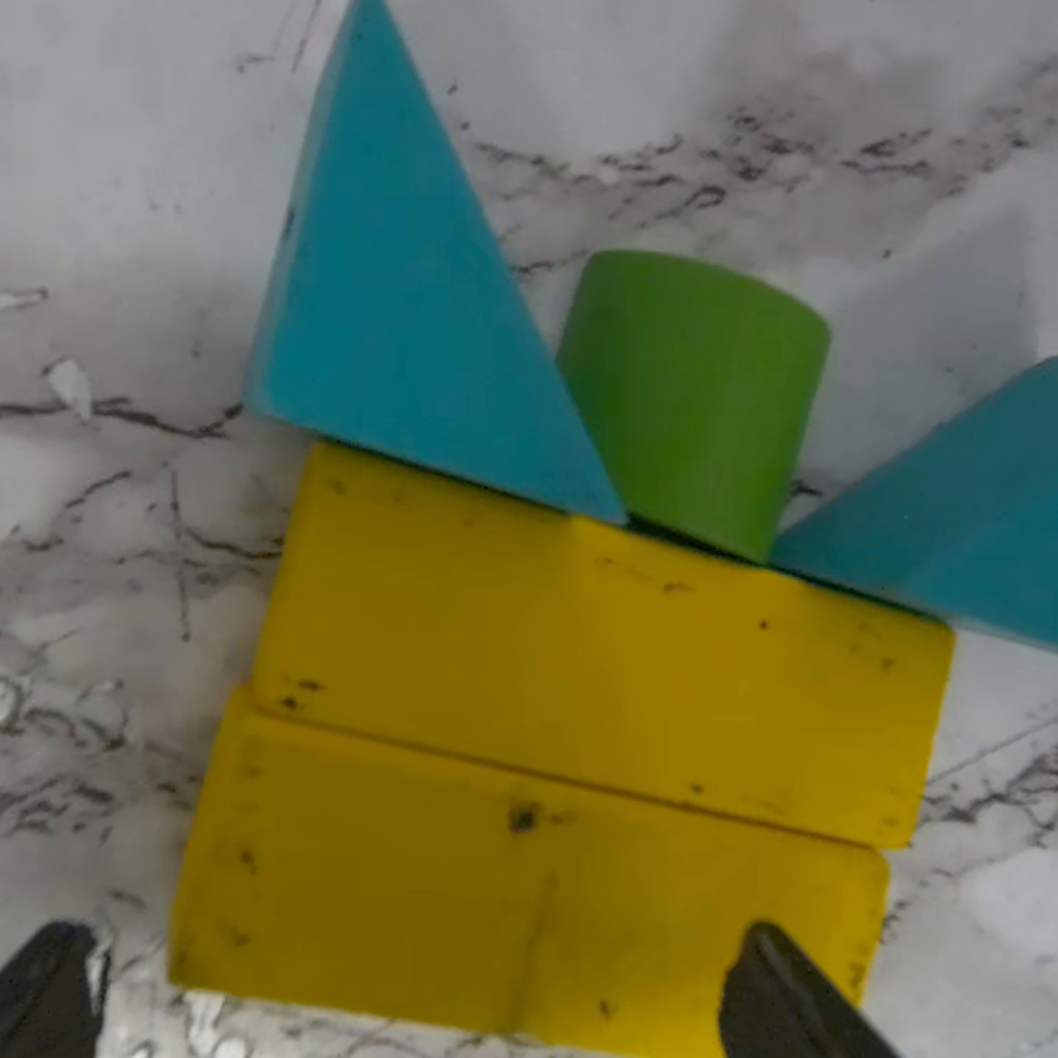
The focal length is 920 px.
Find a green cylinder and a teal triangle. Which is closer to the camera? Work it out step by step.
Green cylinder: at (690, 351), depth ≈ 11.2 cm
Teal triangle: at (399, 351), depth ≈ 9.0 cm
Depths: 9.0 < 11.2
Answer: teal triangle
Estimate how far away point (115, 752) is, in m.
0.113
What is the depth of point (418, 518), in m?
0.106
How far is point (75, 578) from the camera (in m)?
0.111
